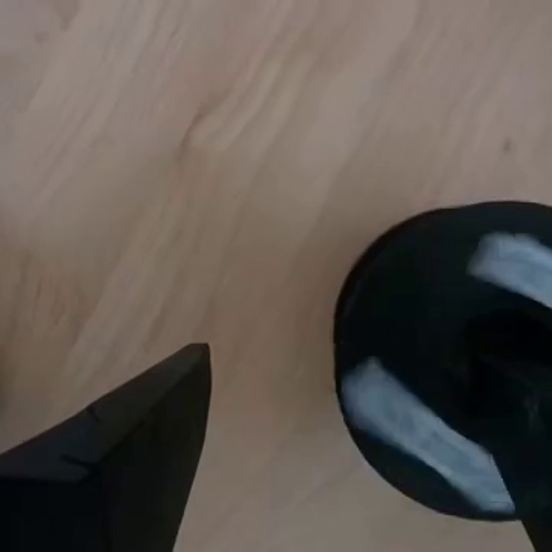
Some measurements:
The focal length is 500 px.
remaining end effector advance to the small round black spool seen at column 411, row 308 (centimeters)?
approximately 1.2 cm
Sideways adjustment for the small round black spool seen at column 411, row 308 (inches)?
right: 0.7 in
